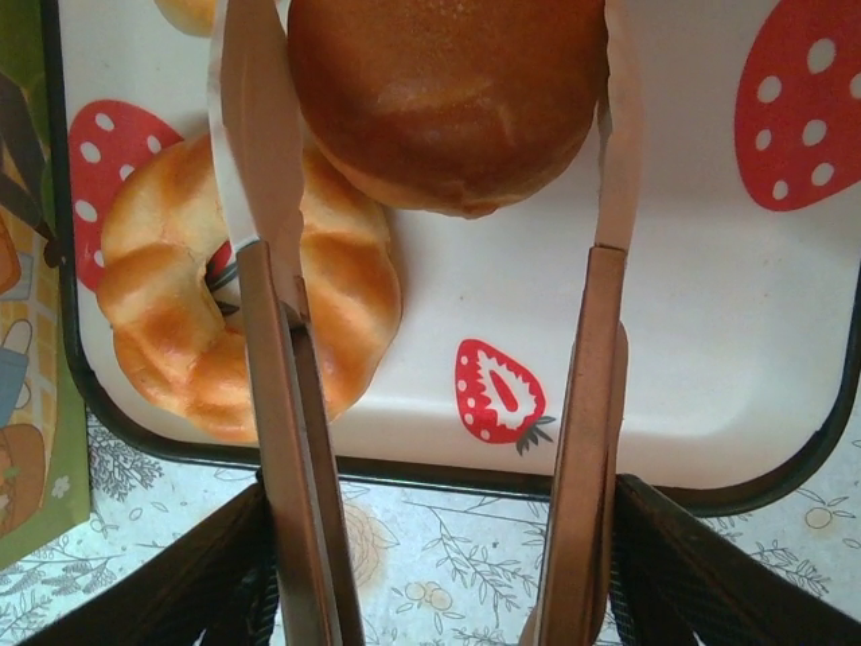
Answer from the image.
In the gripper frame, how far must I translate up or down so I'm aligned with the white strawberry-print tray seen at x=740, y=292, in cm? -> Looks like 0.6 centimeters up.
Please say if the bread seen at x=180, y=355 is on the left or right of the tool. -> Left, I think.
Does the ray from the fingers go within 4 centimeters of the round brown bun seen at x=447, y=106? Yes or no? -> No.
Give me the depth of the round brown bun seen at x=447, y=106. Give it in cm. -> That's 11.6 centimeters.
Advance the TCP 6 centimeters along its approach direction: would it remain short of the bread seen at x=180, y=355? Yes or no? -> Yes.
